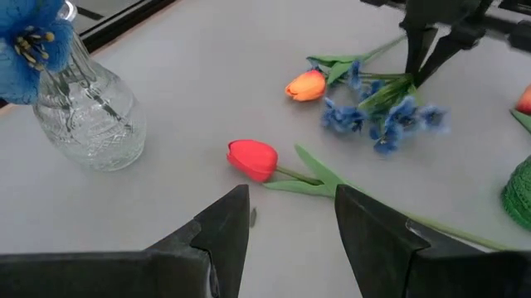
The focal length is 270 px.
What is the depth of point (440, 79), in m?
0.368
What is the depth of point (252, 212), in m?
0.240
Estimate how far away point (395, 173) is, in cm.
27.3
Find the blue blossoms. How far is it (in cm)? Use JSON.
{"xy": [387, 137], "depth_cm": 28.0}
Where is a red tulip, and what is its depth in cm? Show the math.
Position in the image: (251, 159)
Edges: (231, 141), (274, 171)
Span in the image = √((274 − 231)² + (171 − 141)²) = 52 px
Physical span ≈ 4.9 cm
Depth = focal length × physical span ÷ span in the image = 270 × 4.9 ÷ 52 = 25.4 cm
